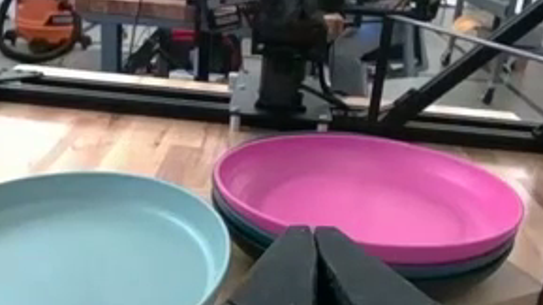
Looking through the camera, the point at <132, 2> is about 1.725 m away.
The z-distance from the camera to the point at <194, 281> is 0.319 m.
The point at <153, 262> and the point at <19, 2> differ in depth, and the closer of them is the point at <153, 262>.
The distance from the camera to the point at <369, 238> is 0.391 m.
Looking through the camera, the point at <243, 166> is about 0.432 m away.
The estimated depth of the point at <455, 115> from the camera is 0.812 m.
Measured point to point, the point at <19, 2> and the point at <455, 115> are 4.143 m apart.
